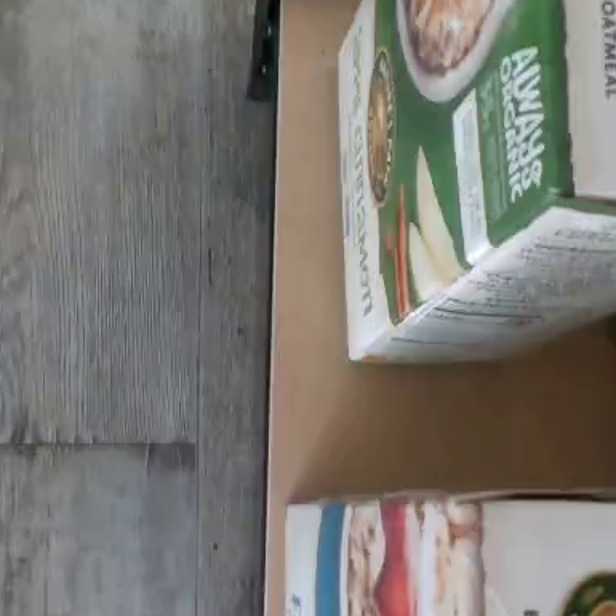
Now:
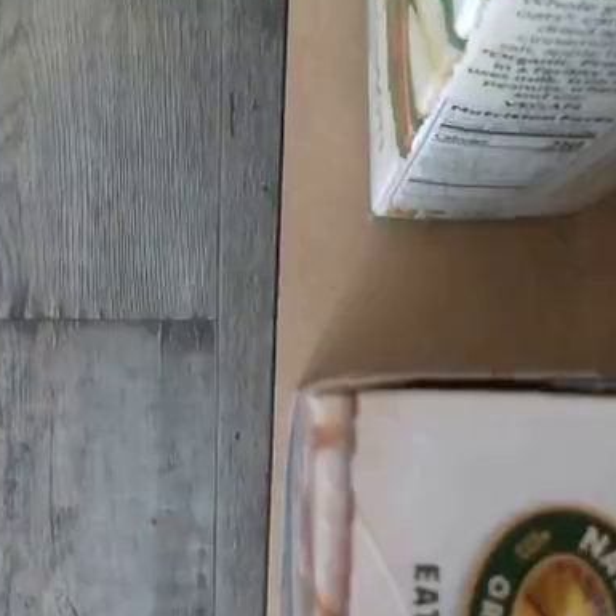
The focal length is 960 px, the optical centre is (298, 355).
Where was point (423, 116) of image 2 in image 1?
[422, 301]
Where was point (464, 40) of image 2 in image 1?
[472, 266]
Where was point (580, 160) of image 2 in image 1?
[525, 329]
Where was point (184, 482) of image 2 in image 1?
[168, 589]
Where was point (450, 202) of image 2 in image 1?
[418, 353]
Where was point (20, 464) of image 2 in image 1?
[17, 577]
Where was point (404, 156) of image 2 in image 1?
[395, 323]
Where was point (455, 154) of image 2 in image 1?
[436, 324]
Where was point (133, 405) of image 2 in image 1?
[122, 520]
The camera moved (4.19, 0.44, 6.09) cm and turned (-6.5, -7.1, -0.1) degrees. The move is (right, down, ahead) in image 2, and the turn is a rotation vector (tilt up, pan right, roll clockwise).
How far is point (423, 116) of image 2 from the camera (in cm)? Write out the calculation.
In image 1: (422, 301)
Lens distortion: small
With the camera's turn undone = (422, 301) rotated by (6.5, 7.1, 0.1) degrees = (548, 188)
Shift in x = 548 - 423 = 125 px
Pixels from centre = 548 - 298 = 250 px
Depth = (focal length * move right - pixels from centre * move ahead) / shift = (960 * 4.19 - 250 * 6.09) / 125 = (4022.4 - 1522.5) / 125 = 2499.9 / 125 = 20.0 cm
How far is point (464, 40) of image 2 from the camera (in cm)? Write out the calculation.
In image 1: (472, 266)
Lens distortion: small
With the camera's turn undone = (472, 266) rotated by (6.5, 7.1, 0.1) degrees = (603, 150)
Shift in x = 603 - 464 = 139 px
Pixels from centre = 603 - 298 = 305 px
Depth = (focal length * move right - pixels from centre * move ahead) / shift = (960 * 4.19 - 305 * 6.09) / 139 = (4022.4 - 1857.45) / 139 = 2164.95 / 139 = 15.6 cm
